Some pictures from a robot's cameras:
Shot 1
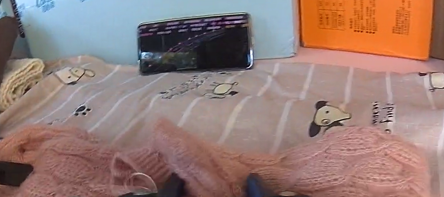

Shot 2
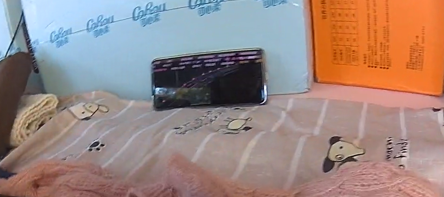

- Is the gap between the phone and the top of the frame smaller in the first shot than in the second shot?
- yes
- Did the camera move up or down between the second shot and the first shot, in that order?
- down
